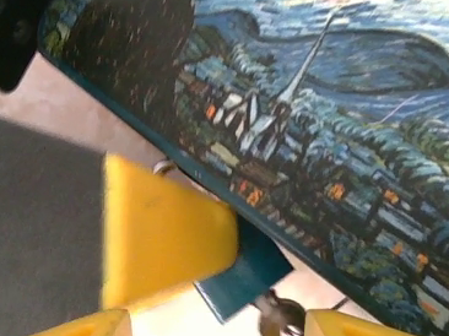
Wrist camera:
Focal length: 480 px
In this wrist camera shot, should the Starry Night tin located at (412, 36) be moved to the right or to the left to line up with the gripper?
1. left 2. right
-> 1. left
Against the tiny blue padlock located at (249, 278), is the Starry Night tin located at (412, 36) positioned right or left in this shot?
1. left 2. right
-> 2. right
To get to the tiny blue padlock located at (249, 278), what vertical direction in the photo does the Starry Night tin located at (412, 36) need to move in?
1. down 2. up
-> 1. down
